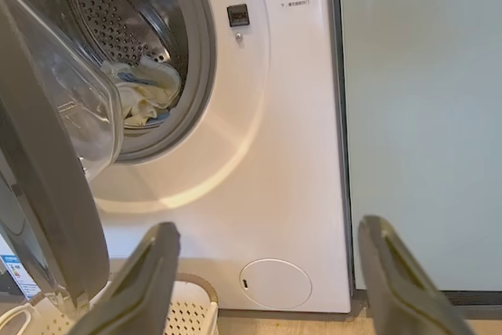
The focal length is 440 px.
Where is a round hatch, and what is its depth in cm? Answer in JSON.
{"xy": [275, 283], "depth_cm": 69.3}
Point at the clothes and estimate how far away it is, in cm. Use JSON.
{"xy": [140, 90], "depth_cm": 58.5}
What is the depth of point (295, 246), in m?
0.64
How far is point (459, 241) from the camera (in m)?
0.59
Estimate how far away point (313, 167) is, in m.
0.56
